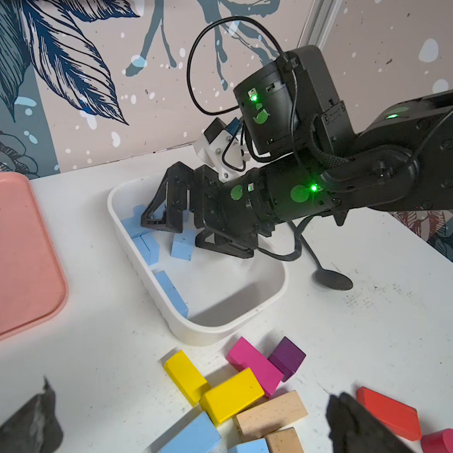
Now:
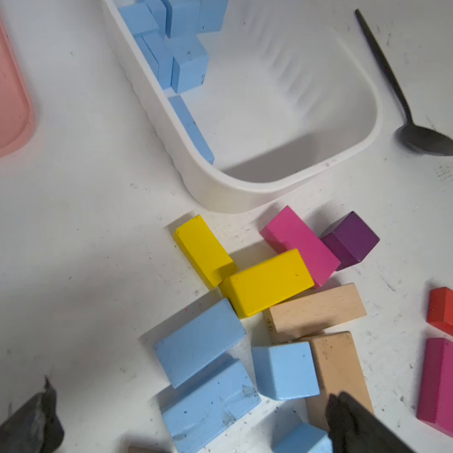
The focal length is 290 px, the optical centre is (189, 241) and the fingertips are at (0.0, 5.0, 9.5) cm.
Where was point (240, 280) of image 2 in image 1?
[212, 395]
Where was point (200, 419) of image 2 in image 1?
out of view
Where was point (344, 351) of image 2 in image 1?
[291, 443]
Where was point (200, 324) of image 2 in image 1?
[186, 433]
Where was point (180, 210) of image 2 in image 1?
[167, 347]
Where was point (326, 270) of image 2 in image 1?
[273, 381]
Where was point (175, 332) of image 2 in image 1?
[169, 442]
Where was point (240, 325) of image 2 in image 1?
[216, 432]
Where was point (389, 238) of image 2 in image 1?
[319, 353]
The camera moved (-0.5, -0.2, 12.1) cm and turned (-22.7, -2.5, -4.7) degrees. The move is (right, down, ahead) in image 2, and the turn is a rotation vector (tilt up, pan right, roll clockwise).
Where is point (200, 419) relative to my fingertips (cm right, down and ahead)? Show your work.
Same point in image 1: out of view, so can't triangulate
Depth by eye ≈ 18.1 cm
Right of the camera ≈ 0.7 cm
Down from the camera ≈ 10.4 cm
From the fingertips = (right, down, depth) − fingertips = (0.7, 10.4, 18.1) − (0.0, 5.0, 9.5) = (0.7, 5.4, 8.6) cm
Between the fingers? no
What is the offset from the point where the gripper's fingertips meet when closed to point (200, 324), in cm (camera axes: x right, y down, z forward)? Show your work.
Same point in image 1: (186, 433)
Lens distortion: small, but non-square pixels can throw off triangulation
Depth by eye ≈ 19.8 cm
Right of the camera ≈ 0.8 cm
Down from the camera ≈ 5.3 cm
From the fingertips = (right, down, depth) − fingertips = (0.8, 5.3, 19.8) − (0.0, 5.0, 9.5) = (0.8, 0.3, 10.3) cm
Between the fingers? no
